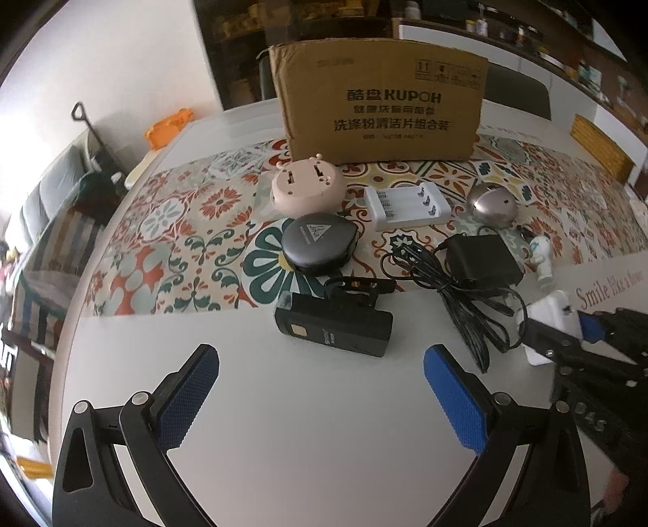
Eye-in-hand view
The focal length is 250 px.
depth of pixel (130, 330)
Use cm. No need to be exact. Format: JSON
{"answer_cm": 18}
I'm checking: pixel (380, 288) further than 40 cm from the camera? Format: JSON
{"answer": false}
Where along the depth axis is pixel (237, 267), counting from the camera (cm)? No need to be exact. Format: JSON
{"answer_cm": 21}
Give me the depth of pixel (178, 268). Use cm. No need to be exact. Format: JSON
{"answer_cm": 22}
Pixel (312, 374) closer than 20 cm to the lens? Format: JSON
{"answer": true}
